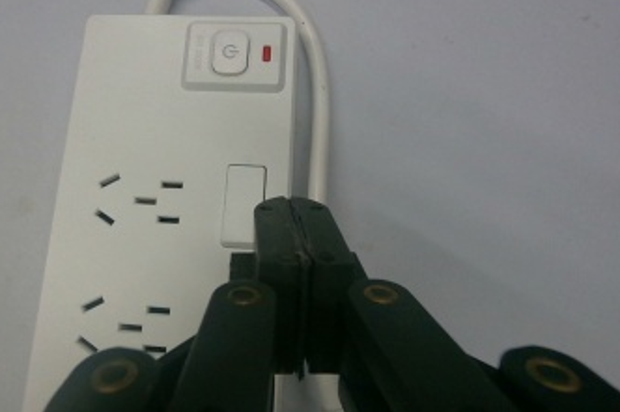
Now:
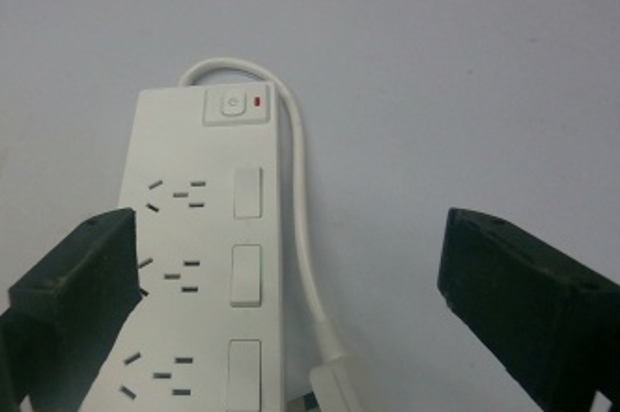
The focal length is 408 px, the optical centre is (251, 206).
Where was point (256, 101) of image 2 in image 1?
[265, 53]
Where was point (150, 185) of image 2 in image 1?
[101, 181]
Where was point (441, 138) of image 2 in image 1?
[524, 126]
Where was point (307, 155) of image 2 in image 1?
[330, 135]
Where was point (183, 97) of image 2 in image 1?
[155, 34]
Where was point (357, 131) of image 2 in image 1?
[406, 103]
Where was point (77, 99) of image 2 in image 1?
[3, 13]
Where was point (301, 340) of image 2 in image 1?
[301, 405]
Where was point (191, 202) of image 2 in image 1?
[161, 213]
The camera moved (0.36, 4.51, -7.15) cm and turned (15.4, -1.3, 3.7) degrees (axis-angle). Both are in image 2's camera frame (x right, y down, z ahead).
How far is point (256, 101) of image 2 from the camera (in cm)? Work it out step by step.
Same point in image 1: (265, 53)
Lens distortion: small
With the camera's turn undone = (265, 53) rotated by (-15.4, 1.3, -3.7) degrees = (267, 168)
Parallax in y = 168 - 101 = 67 px
Pixels from centre = 168 - 206 = -38 px
Depth = (focal length × move down - pixels from centre × move ahead) / parallax = (408 × 4.51 - (-38) × (-7.15)) / 67 = (1840.08 - 271.7) / 67 = 1568.38 / 67 = 23.4 cm
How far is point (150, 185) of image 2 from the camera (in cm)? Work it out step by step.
Same point in image 1: (101, 181)
Lens distortion: small
With the camera's turn undone = (101, 181) rotated by (-15.4, 1.3, -3.7) degrees = (110, 301)
Parallax in y = 301 - 185 = 116 px
Pixels from centre = 301 - 206 = 95 px
Depth = (focal length × move down - pixels from centre × move ahead) / parallax = (408 × 4.51 - 95 × (-7.15)) / 116 = (1840.08 - (-679.25)) / 116 = 2519.33 / 116 = 21.7 cm
